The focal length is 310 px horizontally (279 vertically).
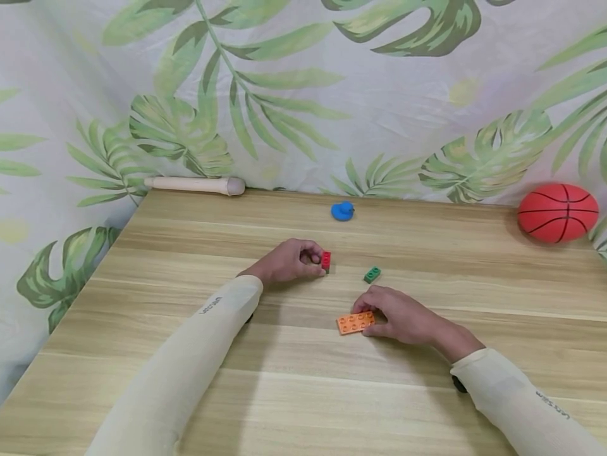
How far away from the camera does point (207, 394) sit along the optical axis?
46.0 cm

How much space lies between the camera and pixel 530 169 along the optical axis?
0.606 meters

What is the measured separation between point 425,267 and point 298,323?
27.8 centimetres

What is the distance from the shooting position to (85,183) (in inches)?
24.61

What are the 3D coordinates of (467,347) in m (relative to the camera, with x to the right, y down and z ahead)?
(0.217, 0.176, 0.393)

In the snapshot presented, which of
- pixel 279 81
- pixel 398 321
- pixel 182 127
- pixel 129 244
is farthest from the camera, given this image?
pixel 129 244

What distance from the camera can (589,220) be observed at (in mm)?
545

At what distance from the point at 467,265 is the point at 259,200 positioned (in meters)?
0.480

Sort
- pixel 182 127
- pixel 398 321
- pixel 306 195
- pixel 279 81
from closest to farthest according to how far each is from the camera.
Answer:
pixel 398 321, pixel 279 81, pixel 182 127, pixel 306 195

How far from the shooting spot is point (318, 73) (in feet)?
1.622

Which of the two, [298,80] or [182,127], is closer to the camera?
[298,80]

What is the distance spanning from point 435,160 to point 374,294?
1.088ft

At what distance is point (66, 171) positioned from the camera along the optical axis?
0.587m

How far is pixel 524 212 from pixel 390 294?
386 millimetres

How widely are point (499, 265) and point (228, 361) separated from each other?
0.542 m

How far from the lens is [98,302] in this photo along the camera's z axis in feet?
1.876

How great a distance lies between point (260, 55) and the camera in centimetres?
45.8

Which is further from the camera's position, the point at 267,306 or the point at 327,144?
the point at 327,144

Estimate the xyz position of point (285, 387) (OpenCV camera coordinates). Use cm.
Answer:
(-2.7, 26.5, 46.0)

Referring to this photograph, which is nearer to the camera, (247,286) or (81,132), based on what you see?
(247,286)

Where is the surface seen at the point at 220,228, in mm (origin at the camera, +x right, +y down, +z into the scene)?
(-178, 1, 678)

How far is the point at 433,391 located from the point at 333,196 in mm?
477

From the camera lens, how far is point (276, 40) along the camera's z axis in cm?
44.4
